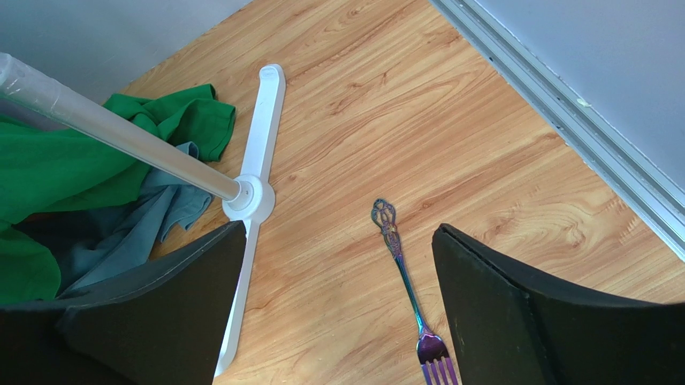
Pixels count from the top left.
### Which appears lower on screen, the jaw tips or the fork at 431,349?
In the image, the fork at 431,349 appears lower than the jaw tips.

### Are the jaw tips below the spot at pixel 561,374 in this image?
No.

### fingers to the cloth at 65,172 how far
Something like 34.2cm.

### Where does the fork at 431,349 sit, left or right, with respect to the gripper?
Right, I think.

